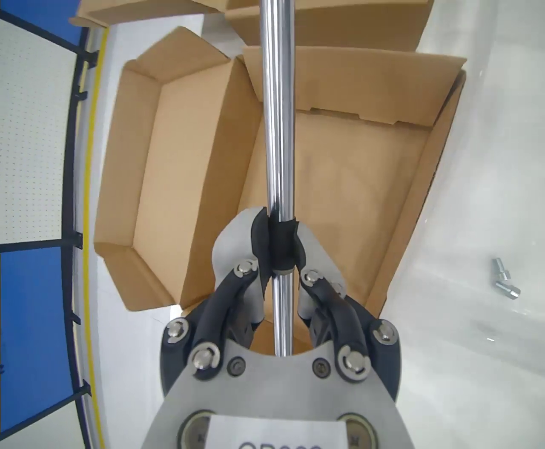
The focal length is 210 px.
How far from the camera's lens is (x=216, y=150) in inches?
9.95

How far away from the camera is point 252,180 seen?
30.1 centimetres

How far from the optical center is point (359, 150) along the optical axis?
9.36 inches

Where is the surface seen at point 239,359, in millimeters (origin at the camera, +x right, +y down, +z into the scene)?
(-9, 42, 63)

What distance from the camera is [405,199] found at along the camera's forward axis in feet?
0.704

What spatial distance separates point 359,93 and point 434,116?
0.074 metres

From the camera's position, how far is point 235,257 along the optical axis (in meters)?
0.102

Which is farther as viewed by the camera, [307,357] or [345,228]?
[345,228]

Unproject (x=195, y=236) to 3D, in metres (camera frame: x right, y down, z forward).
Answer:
(-0.095, 0.013, 0.270)

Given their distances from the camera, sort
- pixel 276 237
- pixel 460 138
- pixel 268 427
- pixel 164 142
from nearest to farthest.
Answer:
pixel 268 427, pixel 276 237, pixel 460 138, pixel 164 142

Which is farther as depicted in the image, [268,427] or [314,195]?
[314,195]

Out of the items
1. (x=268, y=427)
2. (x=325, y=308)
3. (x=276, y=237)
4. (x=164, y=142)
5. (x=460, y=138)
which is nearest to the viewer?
(x=268, y=427)

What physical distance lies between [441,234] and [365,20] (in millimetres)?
224

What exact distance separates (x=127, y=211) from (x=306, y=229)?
1.257ft

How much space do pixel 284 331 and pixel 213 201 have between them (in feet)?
0.629

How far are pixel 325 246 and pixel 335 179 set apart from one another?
8.5cm

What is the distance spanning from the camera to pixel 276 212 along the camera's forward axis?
12.1 cm

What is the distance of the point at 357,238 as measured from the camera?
0.239 meters

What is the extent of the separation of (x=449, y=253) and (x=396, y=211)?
0.070m

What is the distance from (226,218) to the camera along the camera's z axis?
0.307 meters

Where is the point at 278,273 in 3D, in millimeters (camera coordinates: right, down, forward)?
(8, 29, 129)

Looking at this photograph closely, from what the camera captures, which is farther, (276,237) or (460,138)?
(460,138)

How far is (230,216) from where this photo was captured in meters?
0.312
